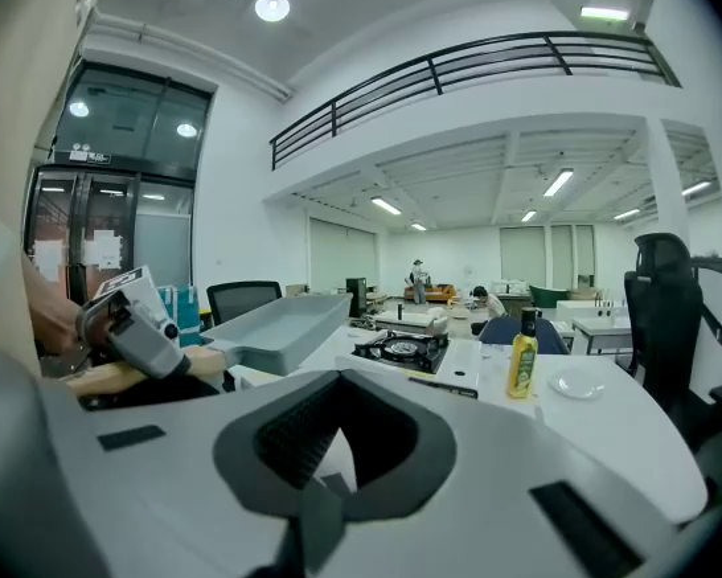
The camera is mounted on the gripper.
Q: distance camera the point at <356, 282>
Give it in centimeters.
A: ~512.2 cm
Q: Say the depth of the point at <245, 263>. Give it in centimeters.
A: ~306.1 cm
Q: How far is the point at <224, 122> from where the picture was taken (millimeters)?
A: ~2289 mm
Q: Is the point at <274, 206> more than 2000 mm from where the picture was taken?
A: yep
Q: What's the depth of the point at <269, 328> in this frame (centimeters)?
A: ~36.3 cm
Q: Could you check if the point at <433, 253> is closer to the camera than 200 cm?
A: nope
